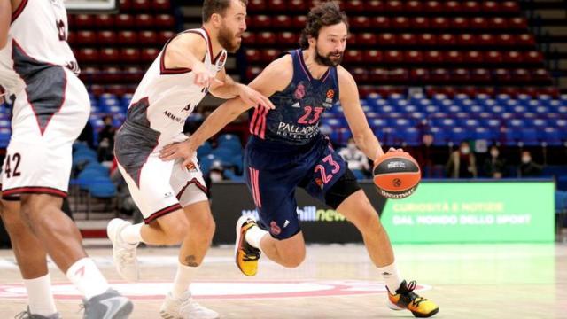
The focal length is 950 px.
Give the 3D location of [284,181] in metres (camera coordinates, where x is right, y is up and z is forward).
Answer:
(0.01, -0.14, 6.01)

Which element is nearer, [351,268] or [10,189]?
[10,189]

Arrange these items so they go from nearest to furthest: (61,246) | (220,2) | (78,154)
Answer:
(61,246) < (220,2) < (78,154)

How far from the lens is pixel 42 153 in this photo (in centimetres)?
407

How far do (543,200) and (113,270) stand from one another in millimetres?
7202

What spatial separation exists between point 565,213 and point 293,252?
1073 cm

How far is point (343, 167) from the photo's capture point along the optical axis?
19.5 feet

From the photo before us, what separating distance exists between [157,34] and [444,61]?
709 centimetres

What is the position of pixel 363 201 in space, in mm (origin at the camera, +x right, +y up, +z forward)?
(488, -256, 5785)

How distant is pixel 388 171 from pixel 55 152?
226 cm

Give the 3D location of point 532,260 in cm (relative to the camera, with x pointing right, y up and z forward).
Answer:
(276, -113, 1054)

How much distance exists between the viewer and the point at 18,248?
184 inches

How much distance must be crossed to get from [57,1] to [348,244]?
30.7ft

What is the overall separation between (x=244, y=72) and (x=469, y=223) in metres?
9.74

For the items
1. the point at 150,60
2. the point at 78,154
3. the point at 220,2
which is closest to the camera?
the point at 220,2

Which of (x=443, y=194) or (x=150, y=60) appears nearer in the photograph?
(x=443, y=194)

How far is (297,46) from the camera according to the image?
22.8 meters

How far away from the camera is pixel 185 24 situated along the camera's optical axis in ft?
80.0

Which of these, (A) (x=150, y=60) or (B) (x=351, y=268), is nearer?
(B) (x=351, y=268)

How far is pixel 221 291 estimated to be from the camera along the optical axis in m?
7.24

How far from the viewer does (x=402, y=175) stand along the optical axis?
568 cm

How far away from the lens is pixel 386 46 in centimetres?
2391

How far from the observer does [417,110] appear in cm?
2048
